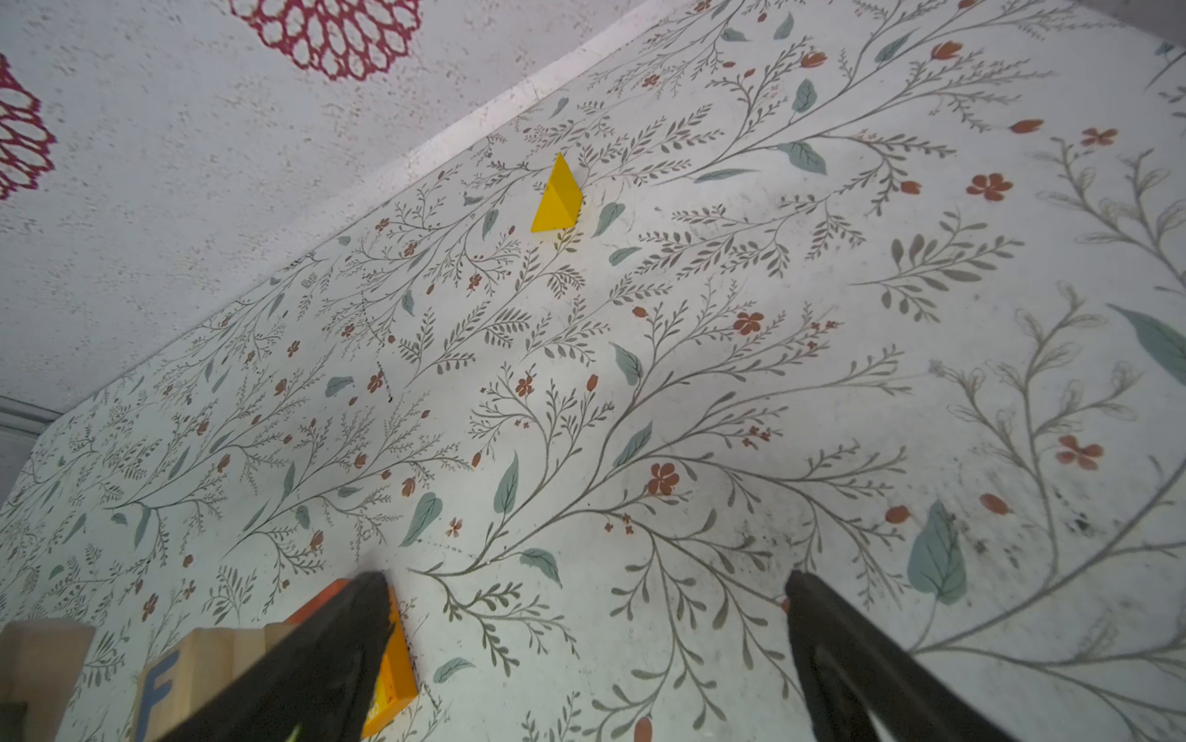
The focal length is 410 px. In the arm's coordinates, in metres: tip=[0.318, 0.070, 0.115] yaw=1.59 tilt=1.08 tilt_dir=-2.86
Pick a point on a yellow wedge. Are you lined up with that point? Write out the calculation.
Yellow wedge: at (556, 200)
Spot straight below the gripper: (692, 614)
Gap right in the image: about -0.057 m
Gap up in the image: about 0.242 m
Image right, in the arm's axes = (cos(yaw), sin(yaw)) = (cos(1.59), sin(1.59)) = (-0.019, 1.000)
Image up, in the arm's axes = (-sin(yaw), cos(yaw)) = (-1.000, -0.019)
Move = gap right * image right + gap up * image up = -0.057 * (-0.019, 1.000) + 0.242 * (-1.000, -0.019) = (-0.241, -0.062) m
Target = tip + move = (0.318, 0.070) + (-0.241, -0.062) = (0.077, 0.008) m
Distance to move = sqrt((-0.241)^2 + (-0.062)^2) = 0.249 m
Lined up (within 0.02 m)? 0.249 >= 0.02, so no
